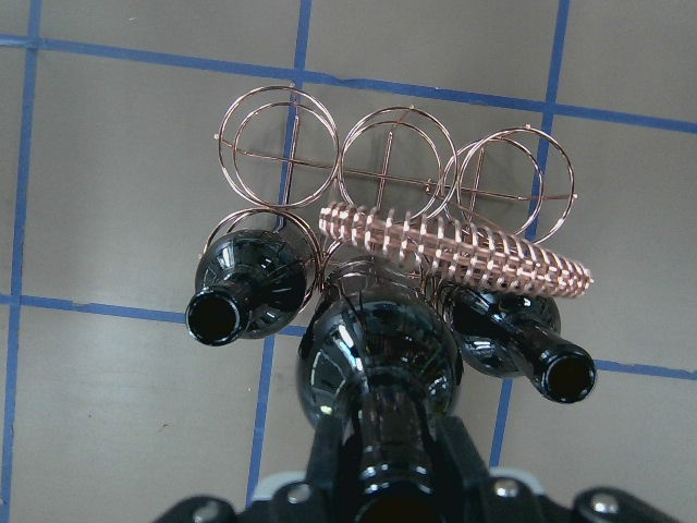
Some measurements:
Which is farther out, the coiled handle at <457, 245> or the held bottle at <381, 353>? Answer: The farther one is the held bottle.
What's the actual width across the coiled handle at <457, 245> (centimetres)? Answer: 2 centimetres or so.
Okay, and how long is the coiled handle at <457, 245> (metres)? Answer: My estimate is 0.09 metres.
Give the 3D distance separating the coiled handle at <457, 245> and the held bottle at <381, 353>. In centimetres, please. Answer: Straight line: 6 centimetres.
